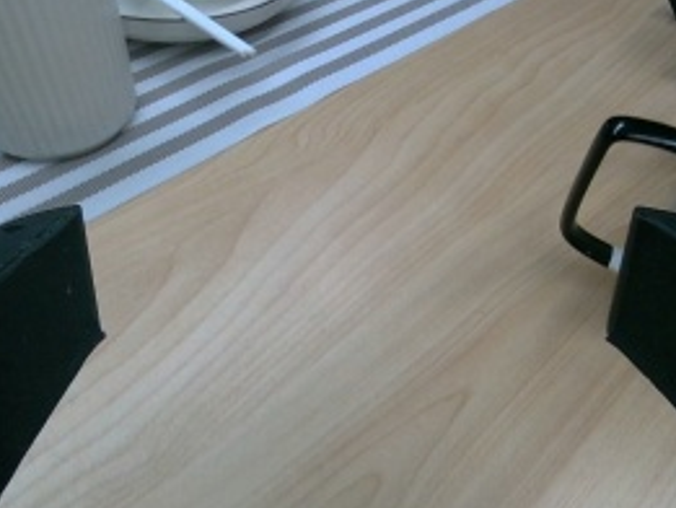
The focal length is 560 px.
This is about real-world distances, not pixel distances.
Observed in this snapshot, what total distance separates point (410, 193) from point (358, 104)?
0.08 m

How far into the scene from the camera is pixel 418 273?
0.26m

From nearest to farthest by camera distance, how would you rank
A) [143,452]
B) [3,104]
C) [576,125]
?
[143,452]
[3,104]
[576,125]

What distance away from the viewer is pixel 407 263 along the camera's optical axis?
26.6cm

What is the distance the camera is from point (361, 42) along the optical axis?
1.277 ft

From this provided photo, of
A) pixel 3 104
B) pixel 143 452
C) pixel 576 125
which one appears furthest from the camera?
pixel 576 125

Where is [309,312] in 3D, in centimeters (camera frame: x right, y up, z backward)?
(-1.3, -2.5, -24.5)

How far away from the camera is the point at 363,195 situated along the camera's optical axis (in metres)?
0.29

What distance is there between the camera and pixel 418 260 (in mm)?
267

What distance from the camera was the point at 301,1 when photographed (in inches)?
16.75

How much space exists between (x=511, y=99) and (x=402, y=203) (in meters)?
0.12

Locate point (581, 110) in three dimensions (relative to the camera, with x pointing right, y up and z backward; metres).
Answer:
(0.151, 0.090, -0.353)

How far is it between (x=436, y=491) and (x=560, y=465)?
4.8 centimetres

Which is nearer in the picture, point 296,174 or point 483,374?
point 483,374

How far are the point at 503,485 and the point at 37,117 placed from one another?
0.864 feet

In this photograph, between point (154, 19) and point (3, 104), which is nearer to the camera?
point (3, 104)

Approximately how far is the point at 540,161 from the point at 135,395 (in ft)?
0.80

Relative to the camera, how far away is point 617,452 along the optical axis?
8.45 inches

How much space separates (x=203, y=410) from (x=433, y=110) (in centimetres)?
22.4

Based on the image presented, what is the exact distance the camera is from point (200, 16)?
0.33 meters

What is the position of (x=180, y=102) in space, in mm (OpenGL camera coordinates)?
(-95, 91, -334)

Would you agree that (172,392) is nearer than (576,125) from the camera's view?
Yes

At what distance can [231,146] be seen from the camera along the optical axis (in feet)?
1.02
